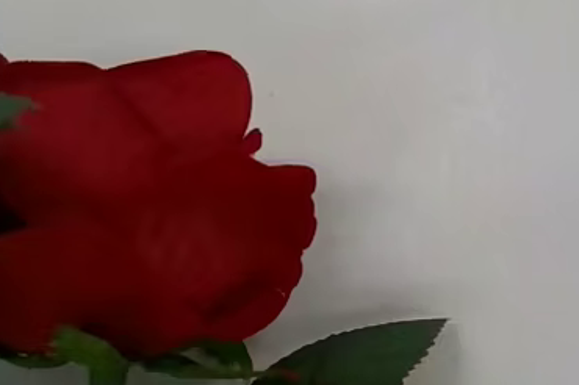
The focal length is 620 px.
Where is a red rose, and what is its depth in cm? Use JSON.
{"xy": [151, 207], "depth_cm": 11.0}
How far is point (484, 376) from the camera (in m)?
0.150
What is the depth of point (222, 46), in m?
0.175
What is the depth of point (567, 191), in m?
0.155
